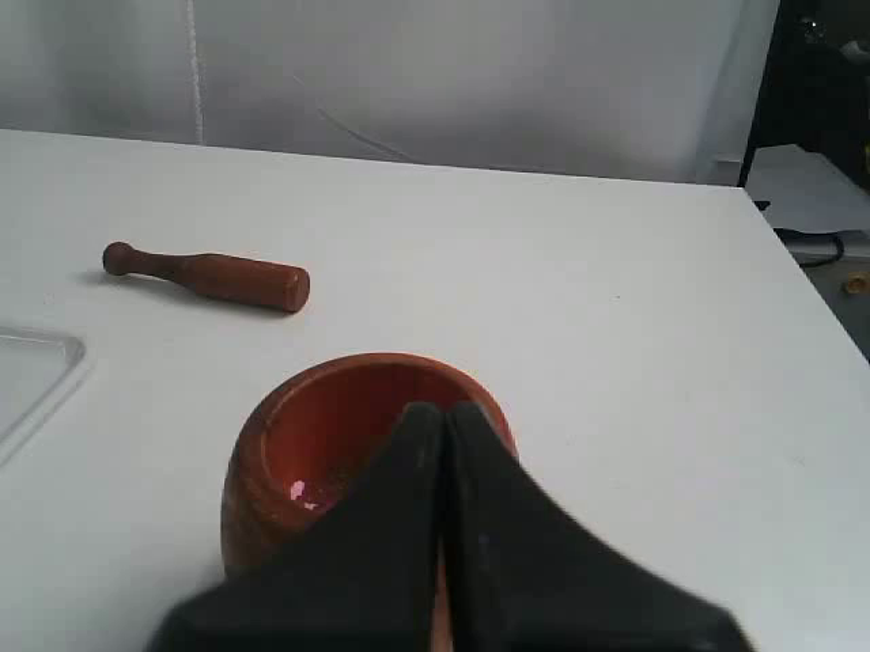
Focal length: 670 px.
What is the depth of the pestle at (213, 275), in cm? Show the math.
True size ≈ 15.1 cm
Endpoints: (104, 255), (309, 293)
Size in pixels = sqrt((309 - 104)^2 + (293 - 255)^2) = 208 px
Distance = focal length * true size / size in pixels = 670 * 15.1 / 208 = 48.6 cm
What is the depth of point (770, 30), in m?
0.692
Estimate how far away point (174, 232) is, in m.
0.545
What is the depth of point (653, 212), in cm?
62.8
